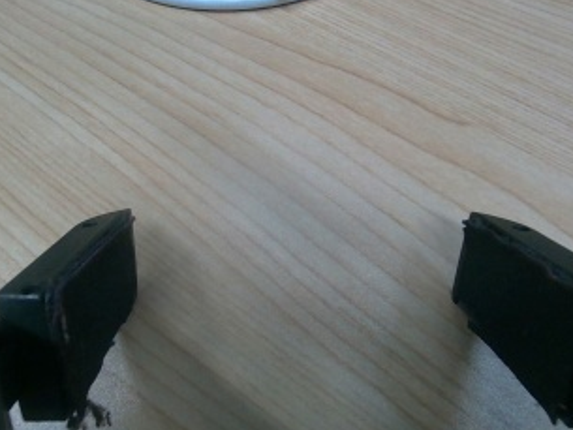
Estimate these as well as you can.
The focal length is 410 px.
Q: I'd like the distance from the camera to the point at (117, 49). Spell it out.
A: fourteen centimetres
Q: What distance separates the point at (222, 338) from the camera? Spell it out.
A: ten centimetres
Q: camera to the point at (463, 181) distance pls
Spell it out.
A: twelve centimetres
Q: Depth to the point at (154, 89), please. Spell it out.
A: thirteen centimetres
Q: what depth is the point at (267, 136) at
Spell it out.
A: thirteen centimetres
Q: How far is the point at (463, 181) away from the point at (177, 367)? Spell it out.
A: nine centimetres
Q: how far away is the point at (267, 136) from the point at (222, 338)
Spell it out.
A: six centimetres
